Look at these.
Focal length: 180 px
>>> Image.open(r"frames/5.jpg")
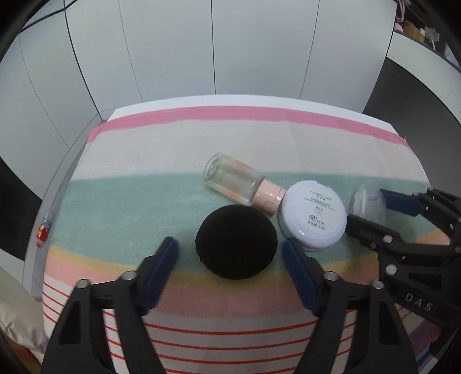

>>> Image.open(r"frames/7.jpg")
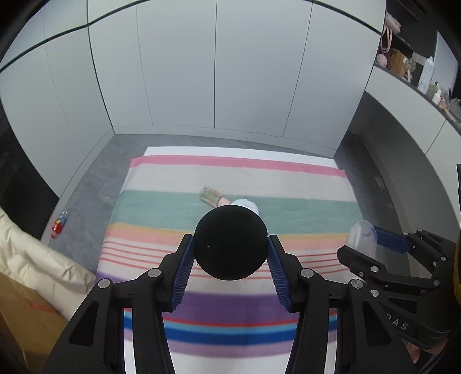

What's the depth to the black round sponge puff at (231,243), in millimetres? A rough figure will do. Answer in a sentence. The black round sponge puff at (231,243) sits about 109 millimetres away.
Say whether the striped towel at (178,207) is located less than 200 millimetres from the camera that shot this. nope
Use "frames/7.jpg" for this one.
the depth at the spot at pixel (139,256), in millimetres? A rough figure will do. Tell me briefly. Approximately 272 millimetres.
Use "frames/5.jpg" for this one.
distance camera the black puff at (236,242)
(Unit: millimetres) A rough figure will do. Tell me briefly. 110 millimetres, roughly.
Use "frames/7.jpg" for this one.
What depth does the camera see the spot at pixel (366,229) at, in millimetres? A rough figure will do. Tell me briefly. Maybe 148 millimetres.
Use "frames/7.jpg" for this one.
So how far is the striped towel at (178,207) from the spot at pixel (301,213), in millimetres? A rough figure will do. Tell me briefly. Roughly 249 millimetres.
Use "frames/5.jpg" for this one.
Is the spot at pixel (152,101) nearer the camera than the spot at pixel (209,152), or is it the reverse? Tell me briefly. Going with the spot at pixel (209,152).
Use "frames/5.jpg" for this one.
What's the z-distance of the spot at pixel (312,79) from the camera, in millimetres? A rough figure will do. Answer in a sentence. It's 709 millimetres away.
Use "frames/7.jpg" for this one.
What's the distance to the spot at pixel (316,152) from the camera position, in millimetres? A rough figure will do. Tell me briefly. 1179 millimetres or so.
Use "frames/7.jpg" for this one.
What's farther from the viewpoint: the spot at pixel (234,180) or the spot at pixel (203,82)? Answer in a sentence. The spot at pixel (203,82), it's more distant.
